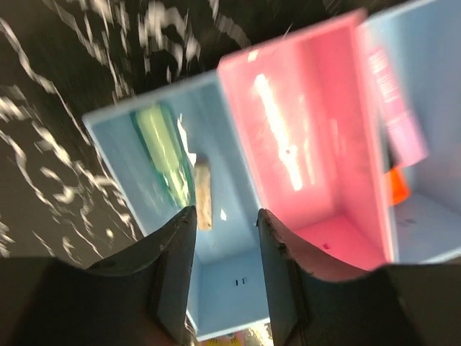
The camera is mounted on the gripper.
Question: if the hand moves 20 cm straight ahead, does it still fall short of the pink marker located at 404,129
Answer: no

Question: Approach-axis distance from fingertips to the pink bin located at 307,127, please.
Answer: 9.6 cm

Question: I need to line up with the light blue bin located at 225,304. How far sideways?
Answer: 0.3 cm to the left

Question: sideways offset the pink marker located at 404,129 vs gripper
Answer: 13.6 cm to the right

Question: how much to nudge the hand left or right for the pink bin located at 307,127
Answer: 6.3 cm to the right

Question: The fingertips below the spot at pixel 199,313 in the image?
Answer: no

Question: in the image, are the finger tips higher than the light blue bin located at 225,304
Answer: yes

